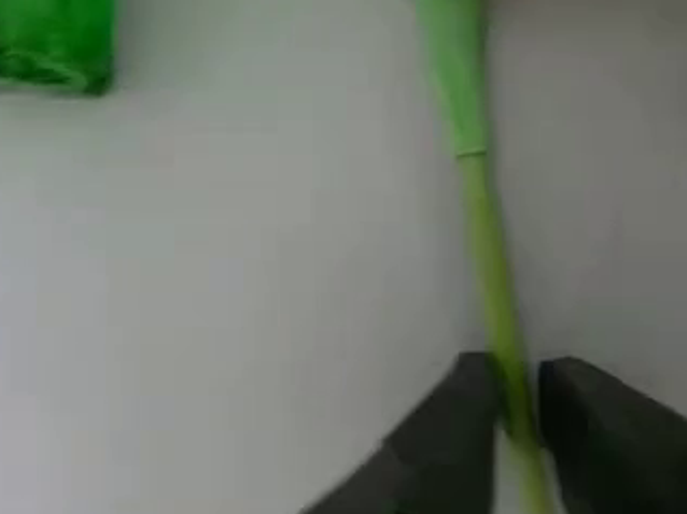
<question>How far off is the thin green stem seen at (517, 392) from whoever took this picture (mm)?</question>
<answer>Approximately 98 millimeters.</answer>
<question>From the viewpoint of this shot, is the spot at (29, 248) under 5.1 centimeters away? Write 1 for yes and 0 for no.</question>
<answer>0</answer>
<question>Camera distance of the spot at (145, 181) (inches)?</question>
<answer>Depth: 4.2 inches.</answer>
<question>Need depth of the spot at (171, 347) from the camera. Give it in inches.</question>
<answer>The depth is 4.3 inches.</answer>
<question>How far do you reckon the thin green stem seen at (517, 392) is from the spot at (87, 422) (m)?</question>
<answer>0.067 meters or so.</answer>
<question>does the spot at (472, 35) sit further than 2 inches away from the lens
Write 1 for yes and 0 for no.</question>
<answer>1</answer>
